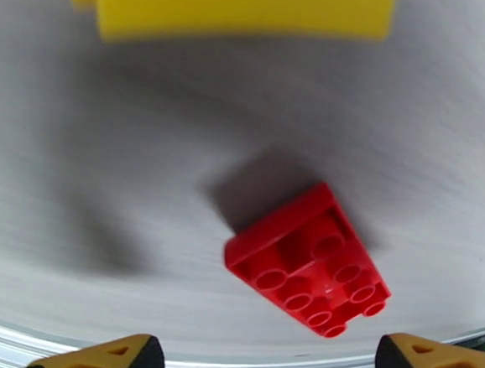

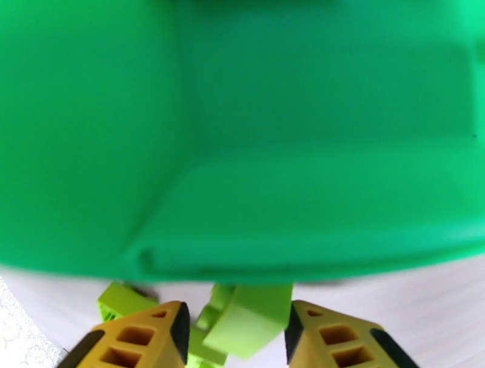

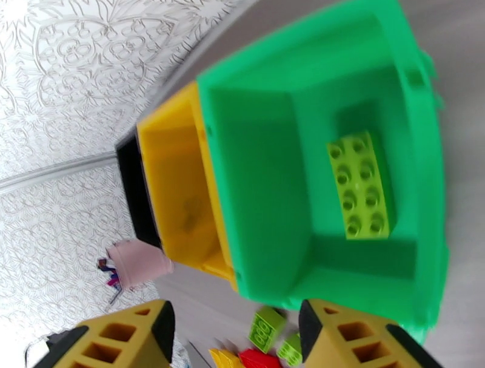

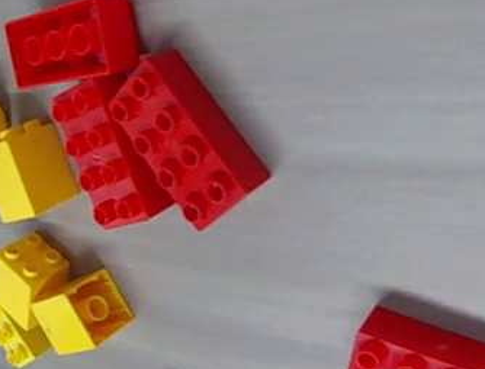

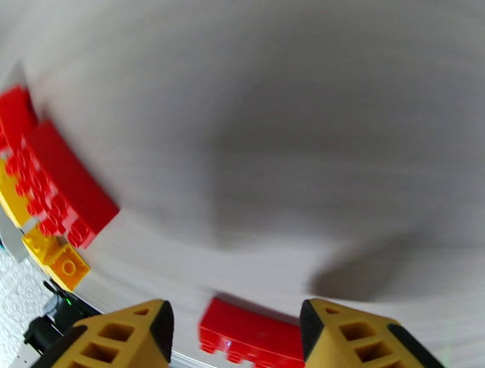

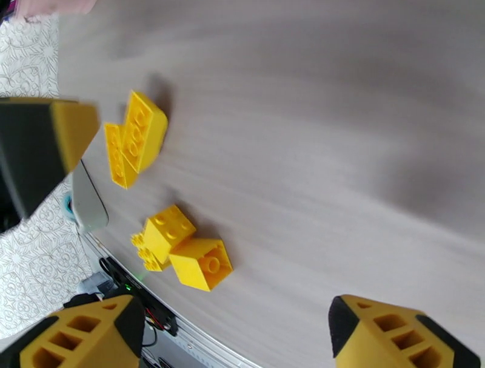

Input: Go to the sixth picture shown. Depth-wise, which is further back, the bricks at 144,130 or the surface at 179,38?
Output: The bricks at 144,130 are further.
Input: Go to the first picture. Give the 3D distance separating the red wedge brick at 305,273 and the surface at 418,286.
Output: Around 0.10 meters.
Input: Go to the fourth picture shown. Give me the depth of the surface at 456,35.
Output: Roughly 0.18 meters.
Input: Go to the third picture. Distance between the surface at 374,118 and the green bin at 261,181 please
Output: Best guess: 0.08 meters.
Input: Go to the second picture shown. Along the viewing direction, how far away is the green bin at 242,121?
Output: Depth: 0.07 meters.
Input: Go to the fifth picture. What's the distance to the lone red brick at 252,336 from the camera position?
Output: I'd say 0.11 meters.
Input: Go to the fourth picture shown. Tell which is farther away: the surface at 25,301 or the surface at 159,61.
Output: It would be the surface at 25,301.
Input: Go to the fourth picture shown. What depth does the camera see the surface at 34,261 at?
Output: About 0.32 meters from the camera.
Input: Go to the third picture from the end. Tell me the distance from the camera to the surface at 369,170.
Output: Its depth is about 0.21 meters.
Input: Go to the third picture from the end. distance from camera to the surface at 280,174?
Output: I'd say 0.23 meters.
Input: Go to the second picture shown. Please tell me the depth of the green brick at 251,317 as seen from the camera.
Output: Looks like 0.07 meters.
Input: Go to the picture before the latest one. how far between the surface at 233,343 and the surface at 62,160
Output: Roughly 0.12 meters.
